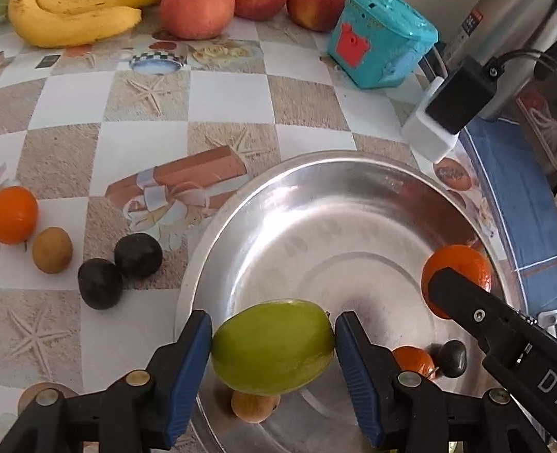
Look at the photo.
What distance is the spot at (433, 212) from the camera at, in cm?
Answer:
about 21.7 centimeters
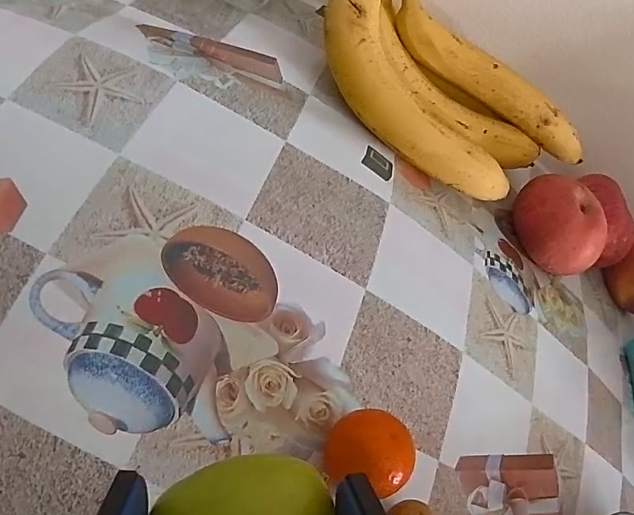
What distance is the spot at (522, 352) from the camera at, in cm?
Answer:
about 27.8 centimeters
